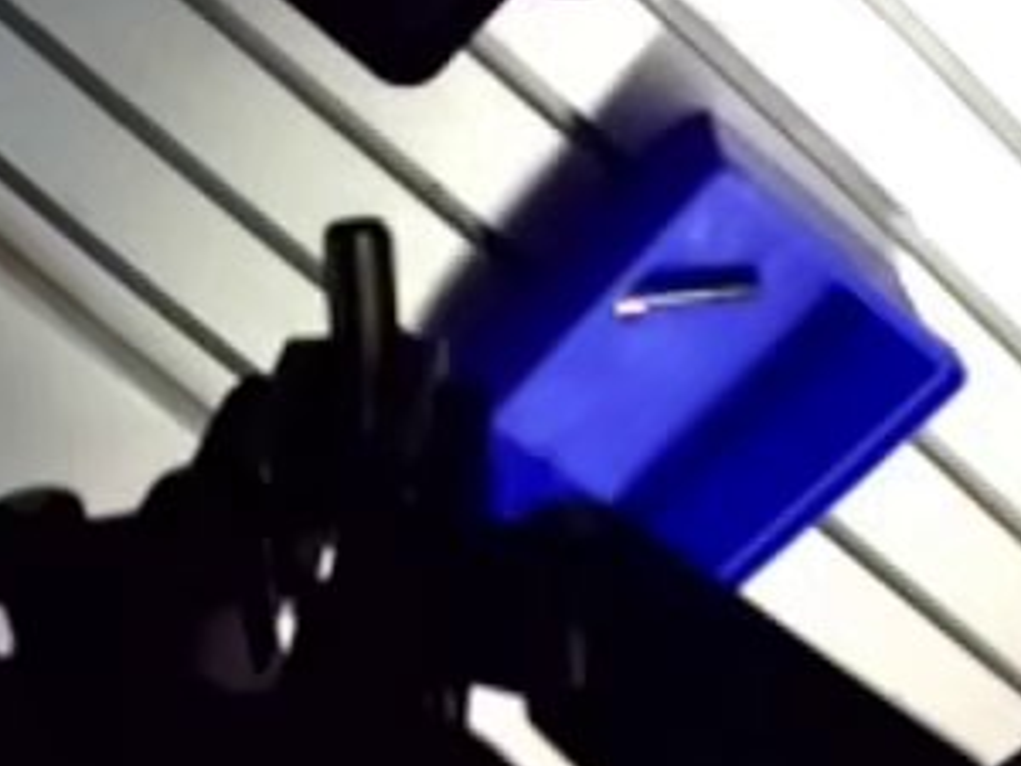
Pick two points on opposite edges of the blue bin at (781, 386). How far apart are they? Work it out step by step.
Physical span ≈ 13.1 cm
Edge pixels: (546, 236), (812, 523)
Apparent span = √((812 - 546)² + (523 - 236)²) = 391 px
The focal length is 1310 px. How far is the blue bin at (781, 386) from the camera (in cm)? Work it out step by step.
Depth = focal length × physical span / apparent span = 1310 × 13.1 / 391 = 43.9 cm
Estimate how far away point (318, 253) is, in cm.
44.5
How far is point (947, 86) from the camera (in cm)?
42.0
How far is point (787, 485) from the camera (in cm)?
41.2
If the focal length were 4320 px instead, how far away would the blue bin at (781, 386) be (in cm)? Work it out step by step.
Depth = focal length × physical span / apparent span = 4320 × 13.1 / 391 = 144.7 cm
